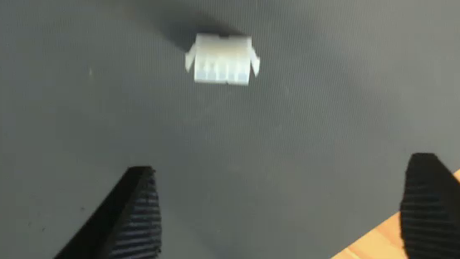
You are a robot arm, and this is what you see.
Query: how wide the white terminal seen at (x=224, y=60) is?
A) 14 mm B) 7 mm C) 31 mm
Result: C) 31 mm
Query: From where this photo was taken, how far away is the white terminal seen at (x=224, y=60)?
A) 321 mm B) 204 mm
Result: B) 204 mm
